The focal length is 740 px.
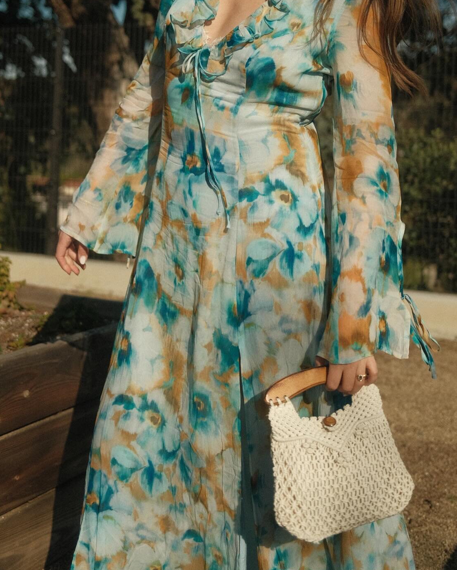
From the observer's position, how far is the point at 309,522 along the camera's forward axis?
140 centimetres

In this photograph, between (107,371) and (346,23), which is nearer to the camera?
(346,23)

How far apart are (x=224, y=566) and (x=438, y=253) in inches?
217

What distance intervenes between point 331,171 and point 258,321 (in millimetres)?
6450

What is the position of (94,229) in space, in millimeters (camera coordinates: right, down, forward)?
(-331, -137, 1830)

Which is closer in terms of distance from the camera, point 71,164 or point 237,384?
point 237,384

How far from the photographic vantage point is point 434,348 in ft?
5.17

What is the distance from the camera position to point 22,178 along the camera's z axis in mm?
7842

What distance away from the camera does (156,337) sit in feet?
5.61

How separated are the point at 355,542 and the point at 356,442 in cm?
23

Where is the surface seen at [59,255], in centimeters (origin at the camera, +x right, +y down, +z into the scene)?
(-43, -7, 186)

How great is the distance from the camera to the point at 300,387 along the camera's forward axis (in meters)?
1.48

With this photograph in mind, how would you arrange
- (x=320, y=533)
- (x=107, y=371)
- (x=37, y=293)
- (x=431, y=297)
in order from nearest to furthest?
(x=320, y=533) < (x=107, y=371) < (x=37, y=293) < (x=431, y=297)

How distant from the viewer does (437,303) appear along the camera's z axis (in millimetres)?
6361

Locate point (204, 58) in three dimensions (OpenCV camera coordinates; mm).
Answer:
(-52, -488, 1586)

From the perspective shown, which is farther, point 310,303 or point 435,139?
point 435,139

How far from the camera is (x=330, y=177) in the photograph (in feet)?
24.9

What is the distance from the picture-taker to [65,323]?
274cm

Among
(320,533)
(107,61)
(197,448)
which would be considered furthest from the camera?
(107,61)

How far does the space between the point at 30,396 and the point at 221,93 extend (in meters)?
1.11

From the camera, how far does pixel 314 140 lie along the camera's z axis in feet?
5.42

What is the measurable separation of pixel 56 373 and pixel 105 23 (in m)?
6.67

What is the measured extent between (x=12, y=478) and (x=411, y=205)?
5524mm
